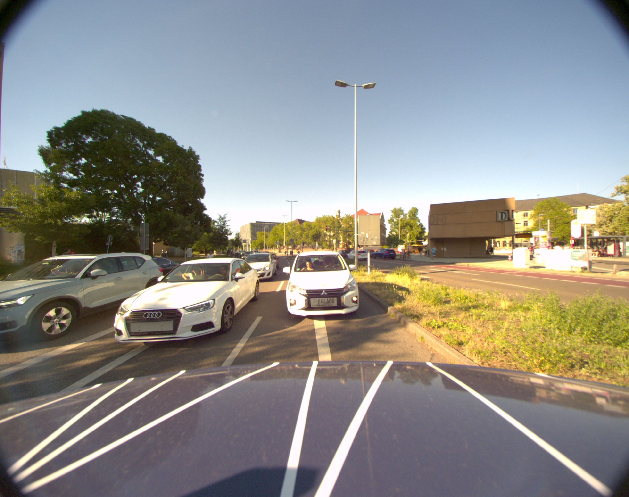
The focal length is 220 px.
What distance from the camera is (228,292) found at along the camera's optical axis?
4.62 m

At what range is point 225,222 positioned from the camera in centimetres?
3229

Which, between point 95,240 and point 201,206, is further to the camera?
point 95,240

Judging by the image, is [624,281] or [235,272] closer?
[235,272]

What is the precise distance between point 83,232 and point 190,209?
2117cm

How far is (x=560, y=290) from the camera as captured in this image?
8.37 meters

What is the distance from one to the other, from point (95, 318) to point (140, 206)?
27.3 meters

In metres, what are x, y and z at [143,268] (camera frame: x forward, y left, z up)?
(6.79, 5.30, -0.53)

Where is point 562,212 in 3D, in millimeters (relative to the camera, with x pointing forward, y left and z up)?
(79902, -89273, 13889)

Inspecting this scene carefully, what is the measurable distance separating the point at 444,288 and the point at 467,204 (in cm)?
2542

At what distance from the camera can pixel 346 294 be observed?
4.74 m

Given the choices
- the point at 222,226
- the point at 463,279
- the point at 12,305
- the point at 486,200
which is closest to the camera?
the point at 12,305

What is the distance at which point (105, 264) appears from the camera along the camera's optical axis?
18.5 ft

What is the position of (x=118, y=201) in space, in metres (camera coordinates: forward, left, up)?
(27.86, 24.90, 6.20)

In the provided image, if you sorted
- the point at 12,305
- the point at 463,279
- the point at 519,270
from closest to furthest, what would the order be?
the point at 12,305, the point at 463,279, the point at 519,270

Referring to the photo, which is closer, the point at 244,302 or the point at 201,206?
the point at 244,302

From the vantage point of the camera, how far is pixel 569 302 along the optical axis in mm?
6700

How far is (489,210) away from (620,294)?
79.9ft

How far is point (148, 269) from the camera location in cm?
700

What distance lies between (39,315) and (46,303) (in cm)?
20

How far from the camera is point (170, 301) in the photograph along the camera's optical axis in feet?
12.6

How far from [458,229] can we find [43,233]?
120 feet

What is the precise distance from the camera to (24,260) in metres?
13.4
